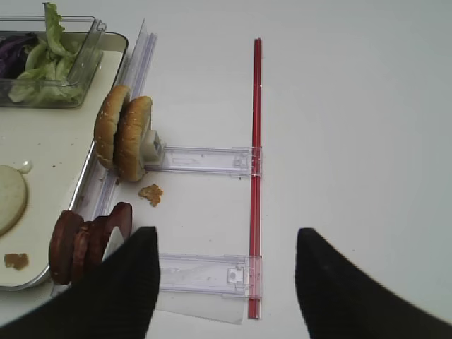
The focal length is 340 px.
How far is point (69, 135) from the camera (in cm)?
42.5
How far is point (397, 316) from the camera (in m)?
0.068
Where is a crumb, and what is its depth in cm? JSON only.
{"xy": [152, 192], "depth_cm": 37.9}
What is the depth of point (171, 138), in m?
0.422
